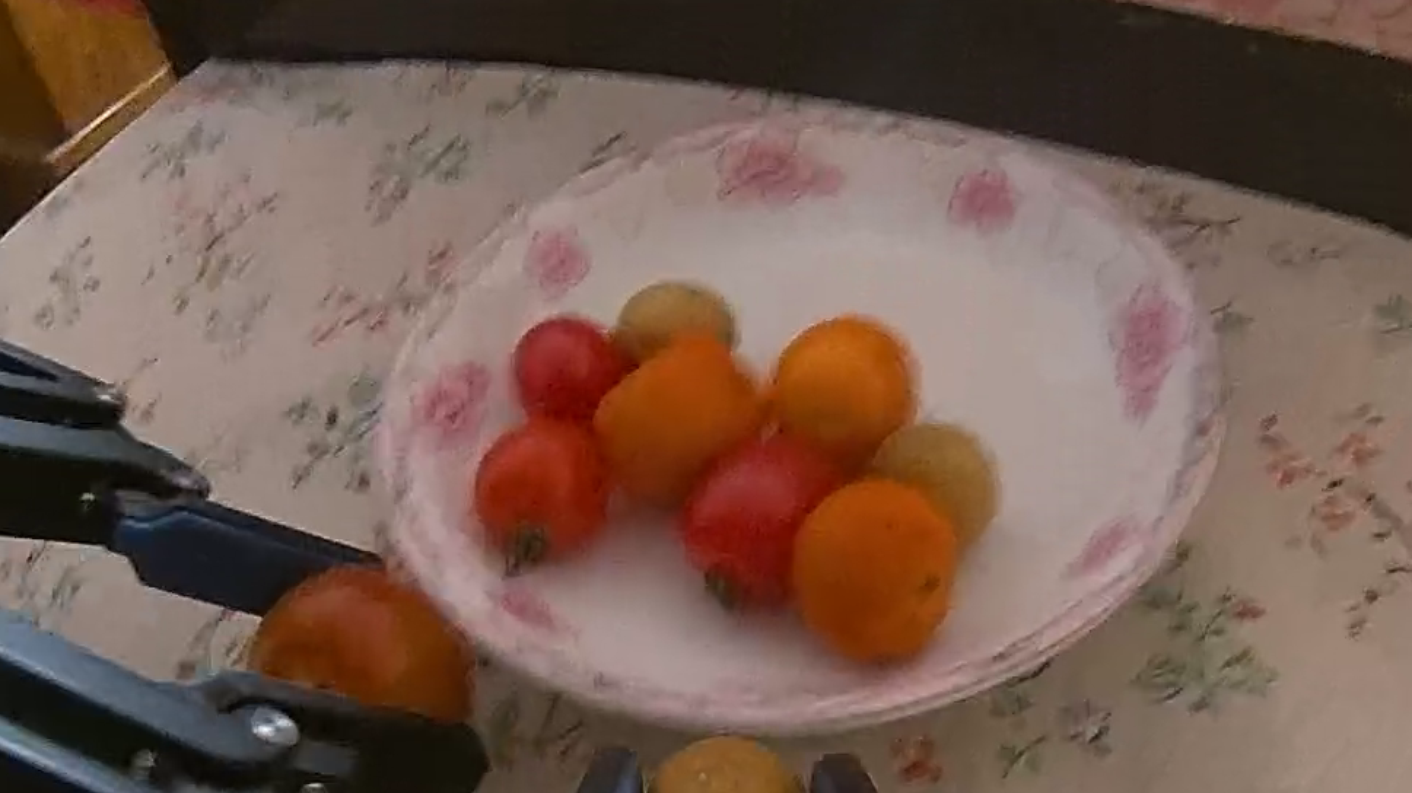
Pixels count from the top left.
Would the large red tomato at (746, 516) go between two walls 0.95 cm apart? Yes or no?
No
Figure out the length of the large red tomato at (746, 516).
3.5 cm
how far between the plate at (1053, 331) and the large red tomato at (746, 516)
9.6 cm
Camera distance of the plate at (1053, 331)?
24.9 cm
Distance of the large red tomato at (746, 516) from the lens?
20.9 cm
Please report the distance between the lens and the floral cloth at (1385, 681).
19.3 cm
